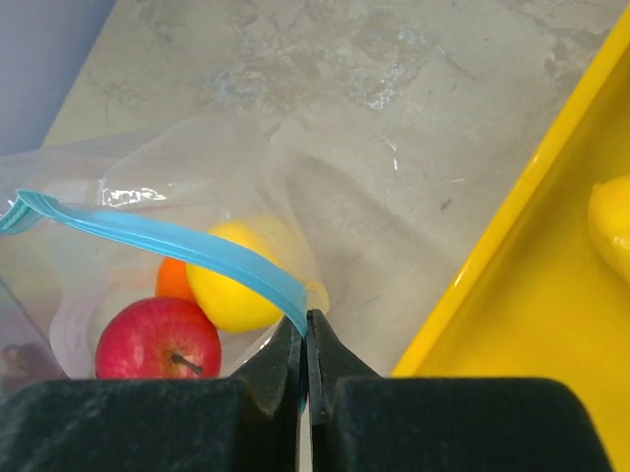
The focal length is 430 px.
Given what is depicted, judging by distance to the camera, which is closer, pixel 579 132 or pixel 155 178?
pixel 579 132

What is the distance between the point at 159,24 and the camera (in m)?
0.484

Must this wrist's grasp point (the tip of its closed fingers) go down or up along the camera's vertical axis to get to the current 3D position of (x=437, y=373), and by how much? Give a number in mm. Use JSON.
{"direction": "down", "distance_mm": 74}

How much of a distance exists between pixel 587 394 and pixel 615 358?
3.0cm

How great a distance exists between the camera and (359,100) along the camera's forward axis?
37.2 cm

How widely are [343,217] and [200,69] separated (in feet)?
0.762

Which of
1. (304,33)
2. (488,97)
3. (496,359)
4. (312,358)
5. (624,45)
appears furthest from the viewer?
(304,33)

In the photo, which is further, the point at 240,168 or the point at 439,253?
the point at 240,168

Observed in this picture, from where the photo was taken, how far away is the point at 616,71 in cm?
25.7

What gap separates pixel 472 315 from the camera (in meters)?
0.310

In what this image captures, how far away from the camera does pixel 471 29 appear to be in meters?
0.340

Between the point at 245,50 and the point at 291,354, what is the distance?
1.310 feet

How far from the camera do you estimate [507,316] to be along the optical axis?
0.303 meters

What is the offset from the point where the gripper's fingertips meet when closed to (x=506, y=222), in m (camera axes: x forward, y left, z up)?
(0.108, -0.118, 0.036)

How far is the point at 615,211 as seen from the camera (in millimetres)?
242

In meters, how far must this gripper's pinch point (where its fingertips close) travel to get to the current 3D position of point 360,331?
0.210

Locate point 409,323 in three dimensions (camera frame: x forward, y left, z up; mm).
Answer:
(333, -73, -68)

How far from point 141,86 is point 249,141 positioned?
0.565 ft

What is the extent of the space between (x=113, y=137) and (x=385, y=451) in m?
0.536

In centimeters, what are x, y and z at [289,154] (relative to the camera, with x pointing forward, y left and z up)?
(39.4, 2.3, 7.4)

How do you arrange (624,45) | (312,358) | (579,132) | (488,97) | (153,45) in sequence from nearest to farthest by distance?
(312,358) → (624,45) → (579,132) → (488,97) → (153,45)

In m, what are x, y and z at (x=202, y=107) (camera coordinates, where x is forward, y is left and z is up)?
(0.443, 0.117, 0.133)

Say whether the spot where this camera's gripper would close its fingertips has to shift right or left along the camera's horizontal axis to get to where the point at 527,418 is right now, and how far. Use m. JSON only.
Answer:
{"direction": "right", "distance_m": 0.020}

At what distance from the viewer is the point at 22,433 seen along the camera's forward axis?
0.031 metres

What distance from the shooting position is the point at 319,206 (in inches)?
14.82

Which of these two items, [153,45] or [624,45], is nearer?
[624,45]

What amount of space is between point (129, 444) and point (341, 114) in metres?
0.369
